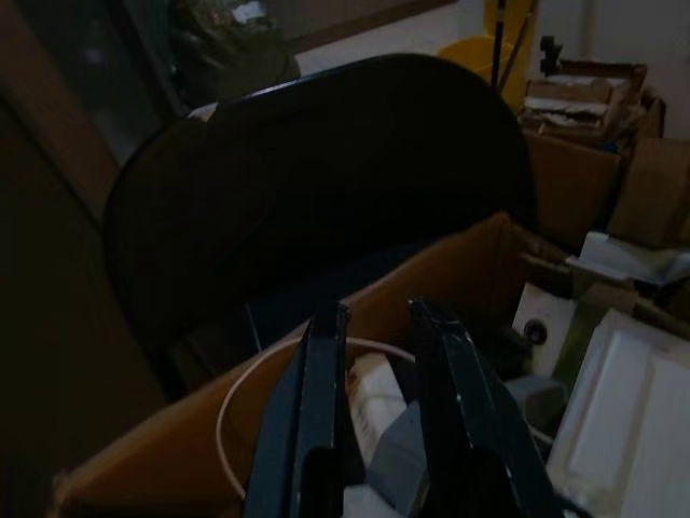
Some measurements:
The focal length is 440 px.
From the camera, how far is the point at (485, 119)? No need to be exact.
41 cm
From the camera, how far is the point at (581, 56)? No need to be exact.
116 cm
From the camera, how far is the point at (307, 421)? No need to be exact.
7 cm
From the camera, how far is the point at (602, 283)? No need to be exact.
36 cm
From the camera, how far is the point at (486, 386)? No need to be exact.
7 cm
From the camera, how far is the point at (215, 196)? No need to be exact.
37 cm
